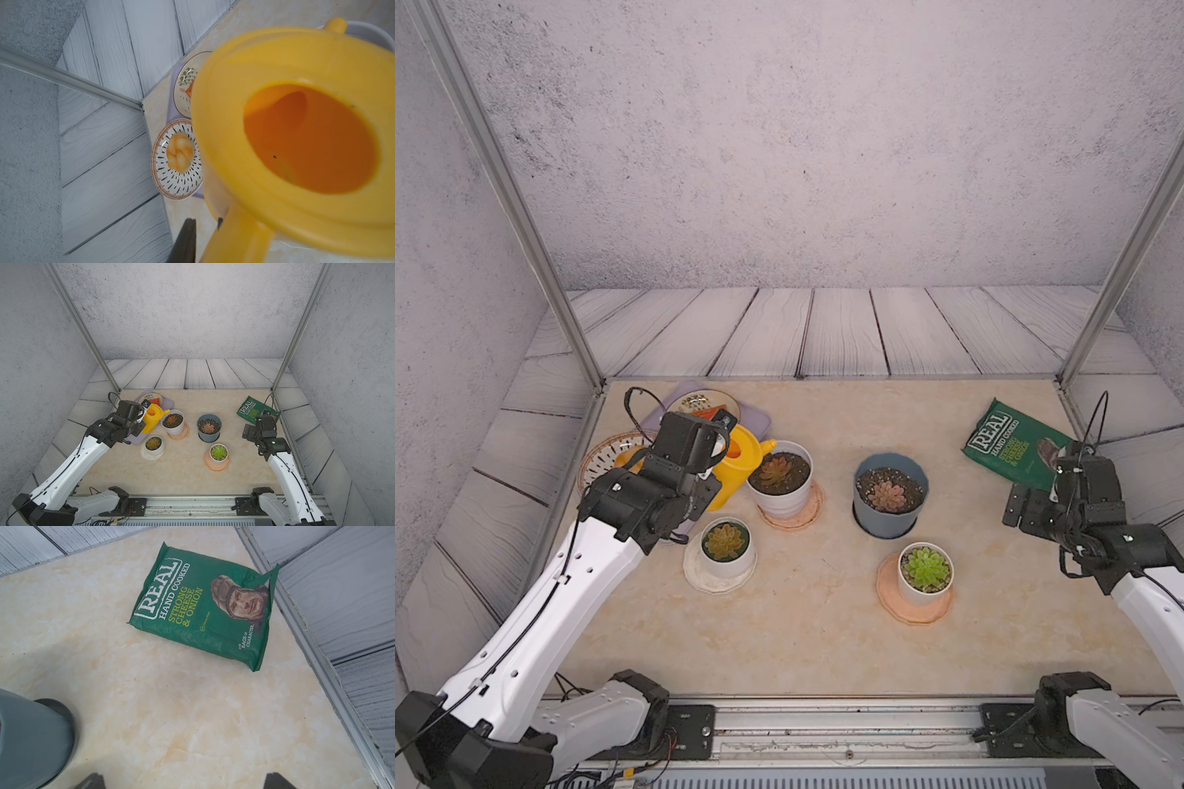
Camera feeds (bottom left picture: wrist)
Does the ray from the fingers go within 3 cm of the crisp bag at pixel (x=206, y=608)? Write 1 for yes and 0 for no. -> 0
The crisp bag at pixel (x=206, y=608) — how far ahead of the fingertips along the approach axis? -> Around 0.253 m forward.
